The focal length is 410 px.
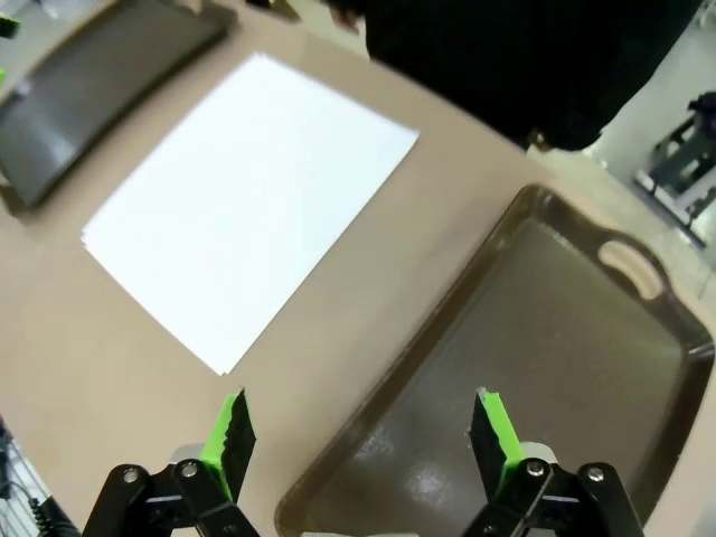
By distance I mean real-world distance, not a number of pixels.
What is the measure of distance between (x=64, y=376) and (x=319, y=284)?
27.5 centimetres

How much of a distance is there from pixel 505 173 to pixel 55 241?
19.54 inches

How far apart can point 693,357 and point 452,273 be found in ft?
0.94

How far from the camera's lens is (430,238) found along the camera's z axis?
0.37 meters

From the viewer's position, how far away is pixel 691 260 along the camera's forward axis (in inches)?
55.72

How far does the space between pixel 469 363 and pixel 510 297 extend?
0.07 m

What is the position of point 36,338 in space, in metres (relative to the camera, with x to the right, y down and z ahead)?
(-0.343, 0.062, 0.326)

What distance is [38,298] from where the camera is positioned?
340mm

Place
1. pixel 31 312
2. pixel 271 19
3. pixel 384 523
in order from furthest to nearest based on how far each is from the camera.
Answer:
pixel 271 19 → pixel 31 312 → pixel 384 523

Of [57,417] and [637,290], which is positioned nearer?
[57,417]

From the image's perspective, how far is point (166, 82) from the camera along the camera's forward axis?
429 mm

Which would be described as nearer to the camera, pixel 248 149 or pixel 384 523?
pixel 384 523

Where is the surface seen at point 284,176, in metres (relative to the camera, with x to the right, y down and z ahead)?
(-0.074, -0.102, 0.384)

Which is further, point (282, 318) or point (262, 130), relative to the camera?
point (262, 130)

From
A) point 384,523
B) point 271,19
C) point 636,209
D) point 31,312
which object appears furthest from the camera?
point 636,209

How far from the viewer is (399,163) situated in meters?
0.39

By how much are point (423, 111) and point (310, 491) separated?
38.7 centimetres

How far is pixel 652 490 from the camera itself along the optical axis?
0.889 feet

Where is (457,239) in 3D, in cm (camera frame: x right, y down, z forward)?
(8.9, -3.7, 36.6)

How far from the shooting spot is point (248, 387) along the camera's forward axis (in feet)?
1.05

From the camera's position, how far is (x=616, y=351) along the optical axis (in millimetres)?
330

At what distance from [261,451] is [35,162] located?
0.46m

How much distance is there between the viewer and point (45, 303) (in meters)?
0.34
